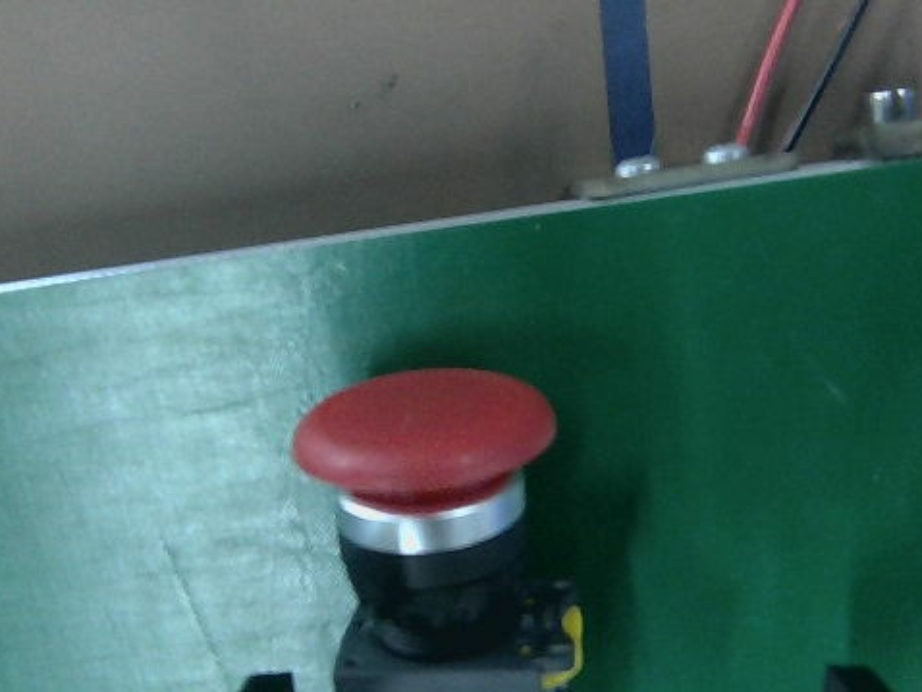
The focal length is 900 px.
Operator: Length of the red mushroom-capped push-button at 413,442?
Robot: 1.6 inches
Operator: How far is the red mushroom-capped push-button at 413,442 from me, looking through this camera?
Robot: 5.2 inches
